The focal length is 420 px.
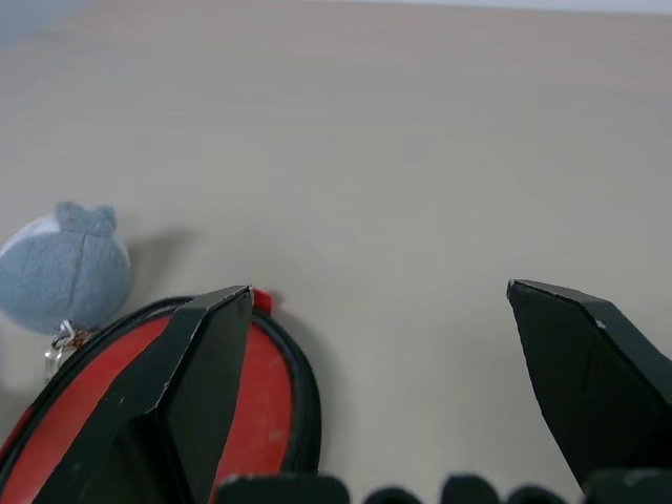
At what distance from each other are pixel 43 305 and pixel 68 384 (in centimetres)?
5.7

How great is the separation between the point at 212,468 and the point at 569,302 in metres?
0.073

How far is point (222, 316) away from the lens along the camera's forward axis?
8.1 cm

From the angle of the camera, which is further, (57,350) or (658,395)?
(57,350)

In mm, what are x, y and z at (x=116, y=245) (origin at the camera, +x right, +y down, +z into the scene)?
(-156, -5, 298)

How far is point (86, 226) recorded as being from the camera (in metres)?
0.283

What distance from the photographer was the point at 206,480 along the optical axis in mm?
71

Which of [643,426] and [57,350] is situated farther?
[57,350]

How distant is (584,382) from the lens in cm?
7.4

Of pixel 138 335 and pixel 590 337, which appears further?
pixel 138 335

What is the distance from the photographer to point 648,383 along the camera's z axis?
61 millimetres

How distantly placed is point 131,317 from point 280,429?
0.131 meters

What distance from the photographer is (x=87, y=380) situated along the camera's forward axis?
25.8 cm

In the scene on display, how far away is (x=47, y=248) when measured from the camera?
26.8 cm

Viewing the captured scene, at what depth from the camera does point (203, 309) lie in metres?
0.078

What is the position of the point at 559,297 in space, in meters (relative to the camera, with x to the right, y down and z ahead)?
(0.046, 0.009, 0.082)

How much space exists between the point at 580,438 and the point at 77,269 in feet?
0.975

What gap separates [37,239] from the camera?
267 mm

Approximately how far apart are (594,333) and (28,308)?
0.319 meters

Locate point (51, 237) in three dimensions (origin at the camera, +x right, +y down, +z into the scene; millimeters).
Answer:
(-183, -10, 270)
